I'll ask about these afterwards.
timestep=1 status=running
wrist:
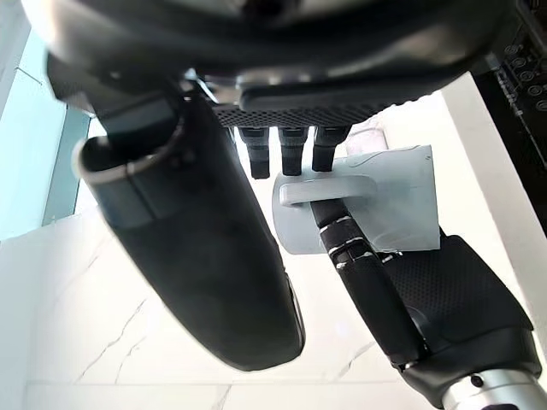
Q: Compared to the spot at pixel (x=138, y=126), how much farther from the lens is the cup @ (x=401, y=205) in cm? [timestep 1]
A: 10.5 centimetres
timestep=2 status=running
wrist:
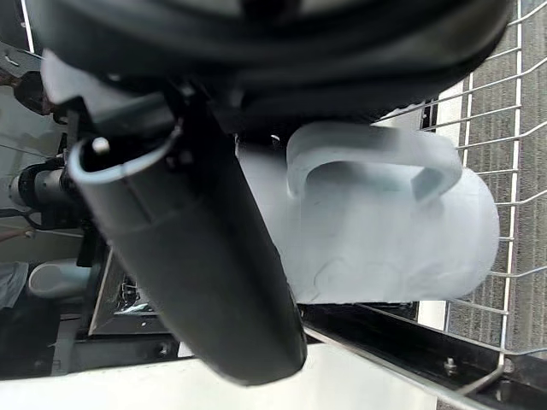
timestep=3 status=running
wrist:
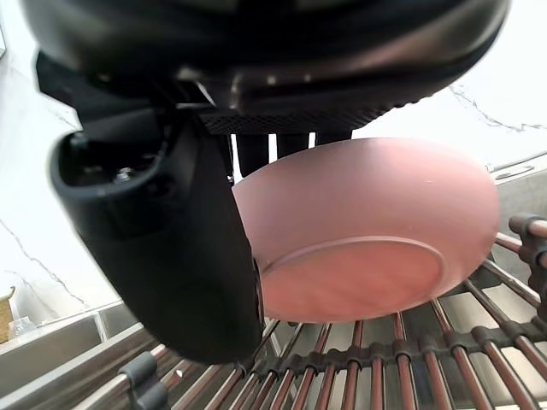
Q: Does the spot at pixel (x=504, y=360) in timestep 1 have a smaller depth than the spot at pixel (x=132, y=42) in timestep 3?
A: No
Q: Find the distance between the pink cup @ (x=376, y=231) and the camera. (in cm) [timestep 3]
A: 9.3 centimetres
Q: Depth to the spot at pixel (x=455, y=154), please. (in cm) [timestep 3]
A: 9.3 centimetres
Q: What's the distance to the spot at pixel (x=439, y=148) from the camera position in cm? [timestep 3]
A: 9.2 centimetres
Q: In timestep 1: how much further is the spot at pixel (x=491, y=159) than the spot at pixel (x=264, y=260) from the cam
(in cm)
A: 24.4 centimetres
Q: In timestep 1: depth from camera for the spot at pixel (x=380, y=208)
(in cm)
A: 16.1 centimetres
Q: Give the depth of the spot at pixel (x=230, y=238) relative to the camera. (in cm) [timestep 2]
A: 5.7 centimetres
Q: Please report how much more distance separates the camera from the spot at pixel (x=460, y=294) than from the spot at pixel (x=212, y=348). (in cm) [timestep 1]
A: 7.8 centimetres
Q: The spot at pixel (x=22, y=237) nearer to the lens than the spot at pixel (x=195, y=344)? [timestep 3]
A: No
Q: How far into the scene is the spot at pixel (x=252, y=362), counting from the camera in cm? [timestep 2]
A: 6.8 centimetres
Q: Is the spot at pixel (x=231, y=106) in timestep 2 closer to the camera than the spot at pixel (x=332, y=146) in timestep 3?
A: Yes
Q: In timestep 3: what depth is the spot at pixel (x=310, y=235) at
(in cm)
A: 9.5 centimetres
